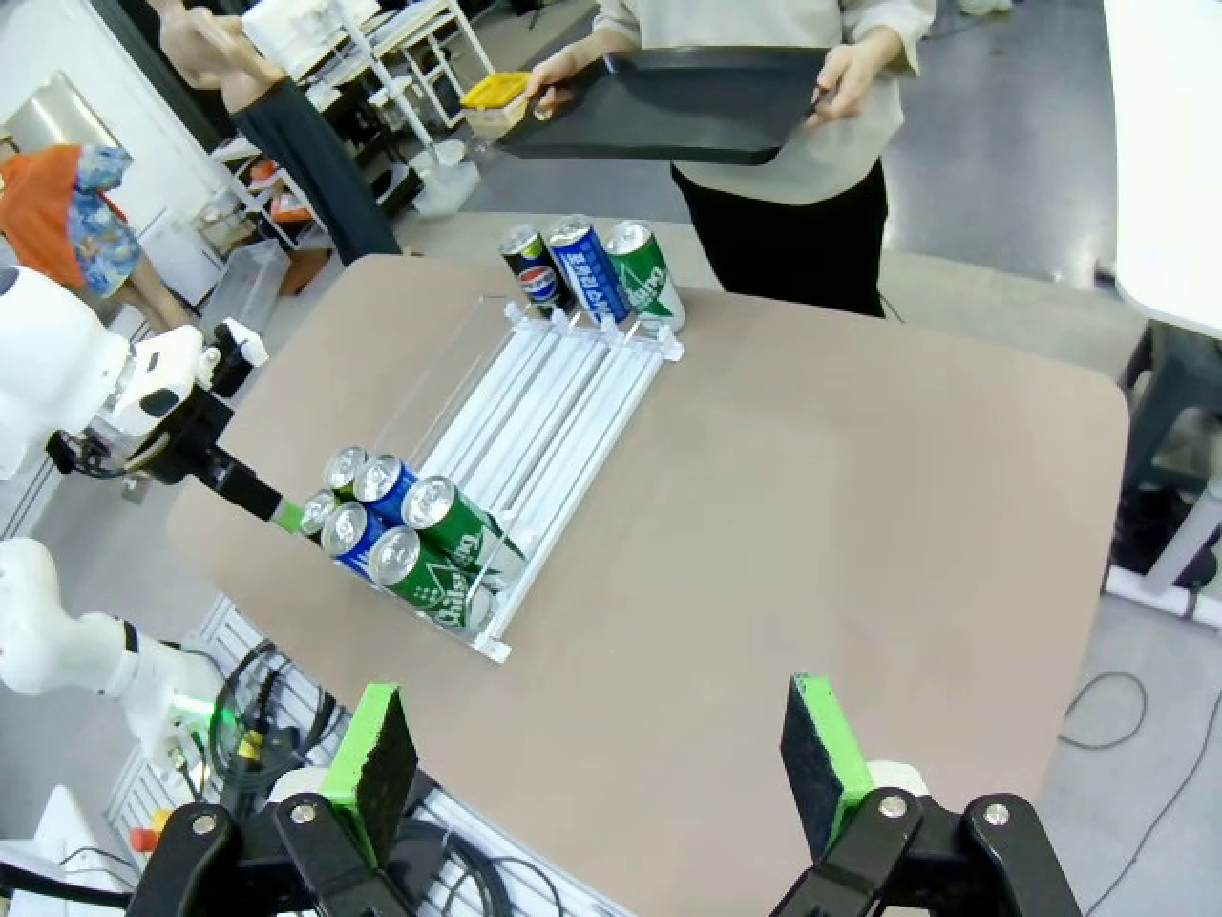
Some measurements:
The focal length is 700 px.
The vertical direction in the picture that takes the tray at (728, 106) to the green can at (634, 249) is down.
Moving the white rack at (524, 447) over to the tray at (728, 106) requires a horizontal shift in the frame to the right.
For the black can at (524, 249) versus the tray at (728, 106) in the camera frame, the vertical direction is down.
Sliding the tray at (728, 106) over to the white rack at (524, 447) would move it in the image in this vertical direction: down.
In this picture, the black can at (524, 249) is positioned, with respect to the tray at (728, 106), to the left.
